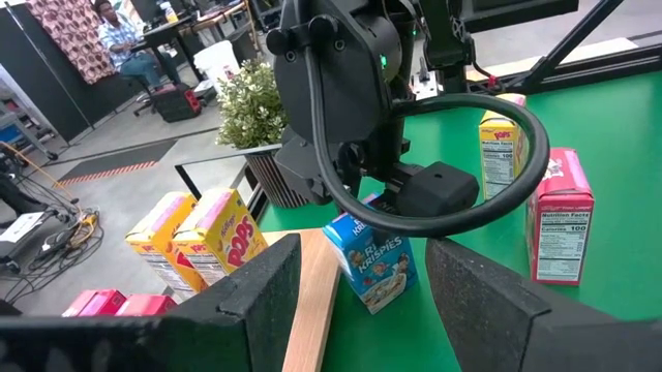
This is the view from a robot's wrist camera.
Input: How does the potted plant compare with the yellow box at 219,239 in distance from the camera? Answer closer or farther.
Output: Farther
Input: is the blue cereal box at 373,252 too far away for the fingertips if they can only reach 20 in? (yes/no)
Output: No
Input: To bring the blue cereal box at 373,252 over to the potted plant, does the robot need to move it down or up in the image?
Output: Up
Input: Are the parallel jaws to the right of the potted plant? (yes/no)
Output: Yes
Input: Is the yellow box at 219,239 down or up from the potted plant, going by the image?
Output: Down
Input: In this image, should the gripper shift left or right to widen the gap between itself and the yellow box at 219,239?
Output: Right
